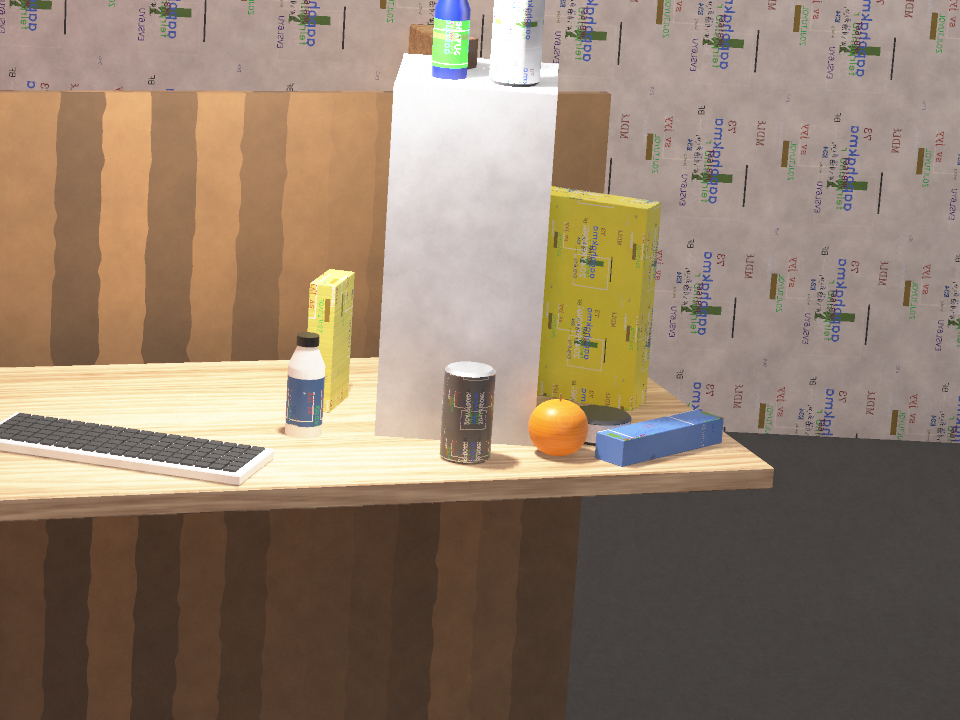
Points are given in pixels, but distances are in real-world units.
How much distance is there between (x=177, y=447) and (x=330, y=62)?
2786 mm

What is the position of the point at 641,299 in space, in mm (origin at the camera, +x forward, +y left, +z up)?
(4272, -222, 83)

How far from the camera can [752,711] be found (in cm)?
523.0

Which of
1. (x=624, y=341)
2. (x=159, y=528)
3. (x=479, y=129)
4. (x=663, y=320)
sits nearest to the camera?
(x=479, y=129)

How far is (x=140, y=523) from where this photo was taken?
4.57m

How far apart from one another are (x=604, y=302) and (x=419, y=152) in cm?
41.5

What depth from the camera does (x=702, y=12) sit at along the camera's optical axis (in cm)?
663.5

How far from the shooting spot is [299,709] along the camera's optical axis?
4.73 meters

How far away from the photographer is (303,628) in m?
4.70

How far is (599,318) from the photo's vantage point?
4.30 meters

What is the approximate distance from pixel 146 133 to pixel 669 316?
8.394 ft

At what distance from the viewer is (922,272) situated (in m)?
6.80

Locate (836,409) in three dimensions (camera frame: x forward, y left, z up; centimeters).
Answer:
(687.5, -78.7, -10.9)

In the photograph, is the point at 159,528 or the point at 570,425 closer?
the point at 570,425

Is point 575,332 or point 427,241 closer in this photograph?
point 427,241

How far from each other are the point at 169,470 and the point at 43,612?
0.76 meters

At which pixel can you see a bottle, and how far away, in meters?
[305,388], 4.067 meters

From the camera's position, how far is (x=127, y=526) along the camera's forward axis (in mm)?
4564
